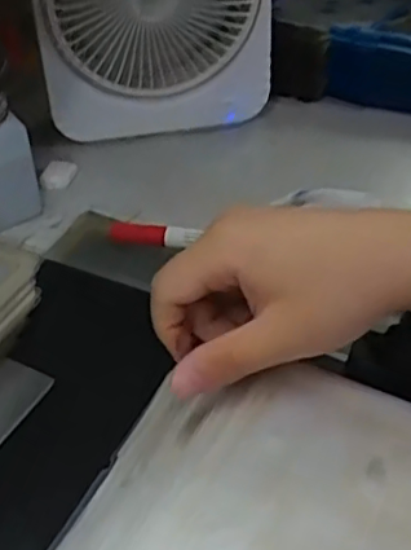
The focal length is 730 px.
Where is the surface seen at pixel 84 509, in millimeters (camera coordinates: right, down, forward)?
(-60, 115, 358)

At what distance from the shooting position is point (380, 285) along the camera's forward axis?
1.096 feet

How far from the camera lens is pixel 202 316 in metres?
0.371

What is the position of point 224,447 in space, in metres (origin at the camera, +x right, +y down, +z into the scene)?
(0.008, 0.080, 0.344)

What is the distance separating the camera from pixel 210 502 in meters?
0.325

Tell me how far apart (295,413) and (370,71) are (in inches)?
16.13

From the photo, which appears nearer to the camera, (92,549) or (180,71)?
(92,549)

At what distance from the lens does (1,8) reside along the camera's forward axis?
2.312 feet

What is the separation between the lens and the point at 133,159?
0.639 metres

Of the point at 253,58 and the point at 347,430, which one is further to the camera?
the point at 253,58

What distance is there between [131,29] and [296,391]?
1.163ft

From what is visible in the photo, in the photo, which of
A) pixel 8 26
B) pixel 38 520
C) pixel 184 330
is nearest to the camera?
pixel 184 330

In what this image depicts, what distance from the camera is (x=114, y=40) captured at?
1.932ft

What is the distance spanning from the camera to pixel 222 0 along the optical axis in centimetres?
58.6

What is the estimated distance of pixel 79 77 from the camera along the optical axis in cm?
59.9

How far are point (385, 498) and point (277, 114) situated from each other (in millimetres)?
427

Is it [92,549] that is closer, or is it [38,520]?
[92,549]

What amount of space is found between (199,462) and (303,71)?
431mm

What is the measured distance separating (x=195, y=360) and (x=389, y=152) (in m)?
0.379

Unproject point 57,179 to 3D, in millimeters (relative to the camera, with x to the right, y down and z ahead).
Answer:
(-122, -79, 588)

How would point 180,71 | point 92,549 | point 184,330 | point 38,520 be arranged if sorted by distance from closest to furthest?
point 92,549, point 184,330, point 38,520, point 180,71

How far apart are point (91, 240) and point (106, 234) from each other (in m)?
0.012

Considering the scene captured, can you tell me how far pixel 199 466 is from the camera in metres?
0.343
